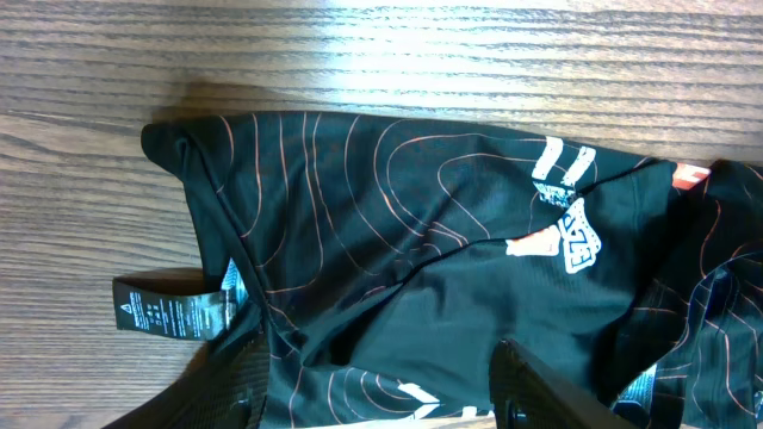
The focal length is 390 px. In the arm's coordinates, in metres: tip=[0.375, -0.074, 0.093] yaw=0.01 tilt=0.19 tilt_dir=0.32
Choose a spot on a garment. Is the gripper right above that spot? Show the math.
Garment: pixel (370, 213)
Where the gripper would land: (348, 225)
Gap right in the image ≈ 0.009 m
Gap up in the image ≈ 0.004 m
Image right, in the arm's axes = (cos(yaw), sin(yaw)) = (cos(0.01), sin(0.01)) = (1.000, 0.010)
Image up, in the arm's axes = (-sin(yaw), cos(yaw)) = (-0.010, 1.000)
Move = gap right × image right + gap up × image up = 0.009 × (1.000, 0.010) + 0.004 × (-0.010, 1.000) = (0.009, 0.004) m
New position = tip + move = (0.375, -0.074) + (0.009, 0.004) = (0.384, -0.070) m
Distance to move = √(0.009² + 0.004²) = 0.010 m
Lined up (within 0.02 m)? 0.010 < 0.02, so yes
